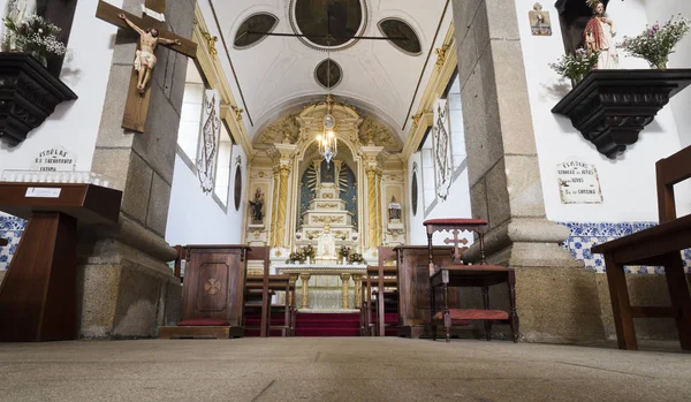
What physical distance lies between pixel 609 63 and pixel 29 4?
5.45 metres

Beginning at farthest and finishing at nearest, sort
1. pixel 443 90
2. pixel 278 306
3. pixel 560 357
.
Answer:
pixel 443 90 > pixel 278 306 > pixel 560 357

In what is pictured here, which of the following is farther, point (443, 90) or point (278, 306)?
point (443, 90)

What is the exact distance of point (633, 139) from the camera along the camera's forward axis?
3.78m

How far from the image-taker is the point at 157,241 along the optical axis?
157 inches

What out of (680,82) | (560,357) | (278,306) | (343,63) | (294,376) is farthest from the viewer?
(343,63)

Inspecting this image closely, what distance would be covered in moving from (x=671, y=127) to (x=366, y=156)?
8.19 m

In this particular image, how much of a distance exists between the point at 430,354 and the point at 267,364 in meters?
0.75

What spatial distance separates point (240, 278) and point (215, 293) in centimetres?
29

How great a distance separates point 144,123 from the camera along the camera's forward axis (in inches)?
150

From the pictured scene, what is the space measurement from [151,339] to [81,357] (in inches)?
91.7

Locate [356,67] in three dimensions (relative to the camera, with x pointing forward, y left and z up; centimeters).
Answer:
(1073, -27, 332)

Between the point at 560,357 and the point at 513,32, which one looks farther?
the point at 513,32

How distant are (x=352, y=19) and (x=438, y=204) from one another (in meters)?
4.40

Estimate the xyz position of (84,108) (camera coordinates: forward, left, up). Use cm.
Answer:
(387, 233, 82)

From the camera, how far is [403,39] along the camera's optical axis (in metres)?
9.14

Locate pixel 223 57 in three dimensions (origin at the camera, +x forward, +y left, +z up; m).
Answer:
(8.49, 2.39, 2.83)

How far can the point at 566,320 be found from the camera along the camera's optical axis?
3.18m

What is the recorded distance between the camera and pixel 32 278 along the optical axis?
274cm

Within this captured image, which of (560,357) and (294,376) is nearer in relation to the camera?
(294,376)

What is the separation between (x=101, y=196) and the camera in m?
2.96

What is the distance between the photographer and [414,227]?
11117 millimetres

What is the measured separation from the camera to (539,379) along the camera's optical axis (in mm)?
968
